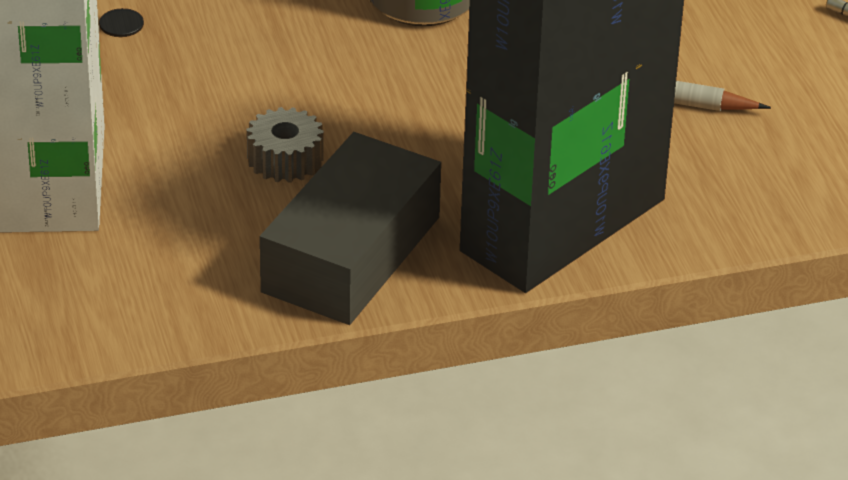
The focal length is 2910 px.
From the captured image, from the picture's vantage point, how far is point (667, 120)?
1.251 meters

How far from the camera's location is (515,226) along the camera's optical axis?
1216 millimetres

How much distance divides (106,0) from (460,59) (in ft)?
0.570

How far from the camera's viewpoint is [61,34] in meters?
1.190

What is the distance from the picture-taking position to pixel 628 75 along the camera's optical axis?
3.968 ft

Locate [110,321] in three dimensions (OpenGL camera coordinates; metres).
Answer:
(-0.131, -0.034, -1.215)

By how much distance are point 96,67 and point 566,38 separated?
8.72 inches

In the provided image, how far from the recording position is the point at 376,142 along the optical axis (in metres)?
1.261

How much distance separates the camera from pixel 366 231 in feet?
3.985

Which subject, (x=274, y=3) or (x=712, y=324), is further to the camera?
(x=712, y=324)

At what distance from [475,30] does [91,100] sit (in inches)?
6.62

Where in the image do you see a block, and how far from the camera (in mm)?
[350, 227], 1216 mm

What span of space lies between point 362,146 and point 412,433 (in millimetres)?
1165

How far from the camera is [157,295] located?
4.029 ft

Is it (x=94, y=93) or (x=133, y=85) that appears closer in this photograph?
(x=94, y=93)

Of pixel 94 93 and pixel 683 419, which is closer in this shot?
pixel 94 93

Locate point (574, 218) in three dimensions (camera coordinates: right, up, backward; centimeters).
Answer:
(6.4, 0.9, -123.3)

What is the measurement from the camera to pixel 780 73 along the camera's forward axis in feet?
4.453
